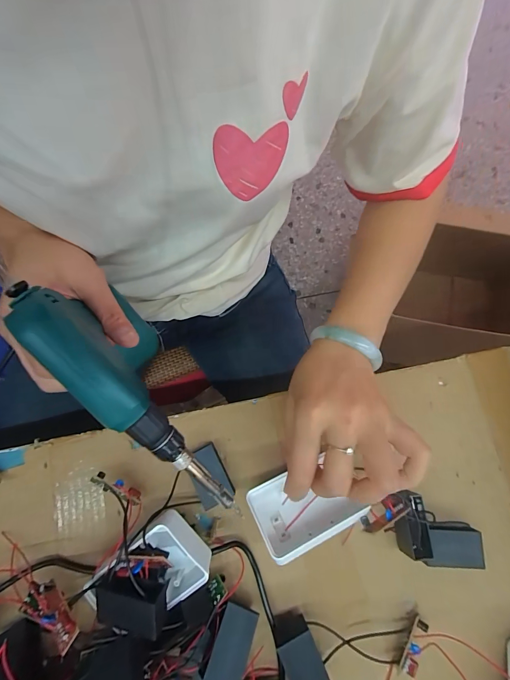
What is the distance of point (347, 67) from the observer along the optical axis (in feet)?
0.660

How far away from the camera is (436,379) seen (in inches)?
12.98

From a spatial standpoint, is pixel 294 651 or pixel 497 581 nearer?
pixel 294 651

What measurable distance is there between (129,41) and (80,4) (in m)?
0.022

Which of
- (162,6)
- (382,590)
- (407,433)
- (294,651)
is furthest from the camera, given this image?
(382,590)

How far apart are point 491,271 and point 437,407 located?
38.47 inches

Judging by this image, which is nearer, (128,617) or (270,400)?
(128,617)

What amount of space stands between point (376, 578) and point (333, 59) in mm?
388

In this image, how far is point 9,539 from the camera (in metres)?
0.286

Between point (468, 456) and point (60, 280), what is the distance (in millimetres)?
382

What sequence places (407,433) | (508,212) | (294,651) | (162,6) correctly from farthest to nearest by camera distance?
(508,212)
(294,651)
(407,433)
(162,6)

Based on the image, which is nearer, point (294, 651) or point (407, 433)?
point (407, 433)

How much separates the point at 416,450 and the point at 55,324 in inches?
9.17

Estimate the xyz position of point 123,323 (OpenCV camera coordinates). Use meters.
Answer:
(-0.098, -0.012, 0.247)

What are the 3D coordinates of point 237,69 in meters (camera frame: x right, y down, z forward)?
(-0.009, -0.143, 0.175)

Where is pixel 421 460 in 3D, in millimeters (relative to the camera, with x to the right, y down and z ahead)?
(108, 78, 217)

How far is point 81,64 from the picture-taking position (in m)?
0.169

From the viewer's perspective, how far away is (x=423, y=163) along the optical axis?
27.9cm

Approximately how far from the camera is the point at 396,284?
308 mm

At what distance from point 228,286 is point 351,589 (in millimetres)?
329

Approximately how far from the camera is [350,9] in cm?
17.8

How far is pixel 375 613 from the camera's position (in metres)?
0.282

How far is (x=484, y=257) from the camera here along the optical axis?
107.6 centimetres
